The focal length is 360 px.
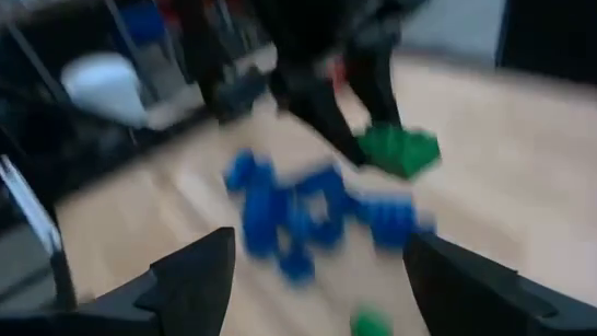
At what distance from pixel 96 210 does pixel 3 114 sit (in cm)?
19.3

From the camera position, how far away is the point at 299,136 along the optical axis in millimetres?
610

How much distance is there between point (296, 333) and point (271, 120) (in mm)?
419

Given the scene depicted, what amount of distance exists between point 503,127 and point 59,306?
64.0cm

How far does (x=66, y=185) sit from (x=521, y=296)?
2.312ft

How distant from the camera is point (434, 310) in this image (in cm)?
8.9

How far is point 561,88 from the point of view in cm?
56.3

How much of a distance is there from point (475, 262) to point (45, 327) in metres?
0.081

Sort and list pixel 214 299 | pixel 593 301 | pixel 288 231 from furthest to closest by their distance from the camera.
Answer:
pixel 288 231 → pixel 593 301 → pixel 214 299

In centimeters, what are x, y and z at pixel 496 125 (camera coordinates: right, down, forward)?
(29.2, -6.3, 52.5)

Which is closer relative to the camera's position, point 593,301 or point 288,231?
point 593,301

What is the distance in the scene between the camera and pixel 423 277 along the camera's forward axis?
9.3 centimetres

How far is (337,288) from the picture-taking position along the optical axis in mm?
367

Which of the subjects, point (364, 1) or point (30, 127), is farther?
point (30, 127)

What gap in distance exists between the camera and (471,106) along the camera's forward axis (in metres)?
0.575

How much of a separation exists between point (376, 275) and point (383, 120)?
0.180 meters

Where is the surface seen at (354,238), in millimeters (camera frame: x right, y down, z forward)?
(66, 82, 415)

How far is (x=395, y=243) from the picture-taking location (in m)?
0.383

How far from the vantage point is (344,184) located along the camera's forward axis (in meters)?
0.488

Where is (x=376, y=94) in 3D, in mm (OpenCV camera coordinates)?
(59, -55, 270)

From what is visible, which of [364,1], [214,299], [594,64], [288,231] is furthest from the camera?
[594,64]

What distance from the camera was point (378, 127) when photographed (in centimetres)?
25.6

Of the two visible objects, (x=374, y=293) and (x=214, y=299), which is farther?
(x=374, y=293)
